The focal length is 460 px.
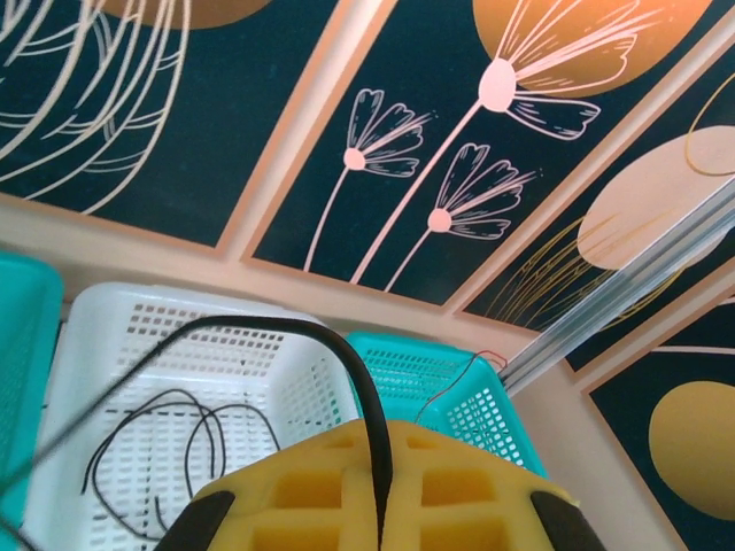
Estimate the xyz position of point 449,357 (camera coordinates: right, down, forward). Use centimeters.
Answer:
(11.8, 11.1, 63.6)

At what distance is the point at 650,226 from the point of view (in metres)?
0.68

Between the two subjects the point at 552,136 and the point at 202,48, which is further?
the point at 552,136

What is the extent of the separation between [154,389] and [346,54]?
0.38m

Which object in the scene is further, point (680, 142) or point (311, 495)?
point (680, 142)

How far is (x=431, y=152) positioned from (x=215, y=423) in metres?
0.37

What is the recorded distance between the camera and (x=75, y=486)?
0.37 metres

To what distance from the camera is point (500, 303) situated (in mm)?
731

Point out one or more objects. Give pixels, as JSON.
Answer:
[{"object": "black cable", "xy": [288, 328]}]

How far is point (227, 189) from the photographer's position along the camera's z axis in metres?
0.46

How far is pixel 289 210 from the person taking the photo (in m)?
0.50

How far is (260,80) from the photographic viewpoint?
394 millimetres

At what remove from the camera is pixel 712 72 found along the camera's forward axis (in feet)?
1.63

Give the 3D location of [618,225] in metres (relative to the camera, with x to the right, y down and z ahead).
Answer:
(0.368, -0.076, 0.656)

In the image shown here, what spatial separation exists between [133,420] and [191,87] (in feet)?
1.04

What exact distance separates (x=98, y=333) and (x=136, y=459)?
0.12 m

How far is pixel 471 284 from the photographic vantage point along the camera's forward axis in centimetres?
67.5

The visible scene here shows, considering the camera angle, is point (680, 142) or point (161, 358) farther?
point (680, 142)
